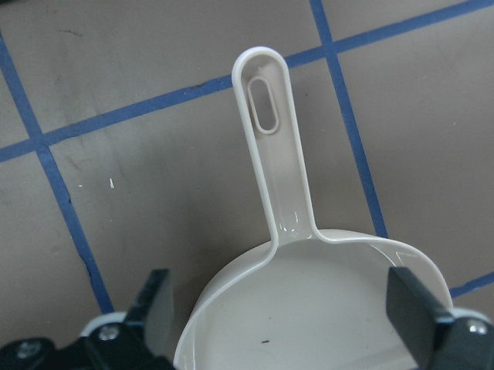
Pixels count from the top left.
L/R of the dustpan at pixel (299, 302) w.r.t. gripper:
Right.
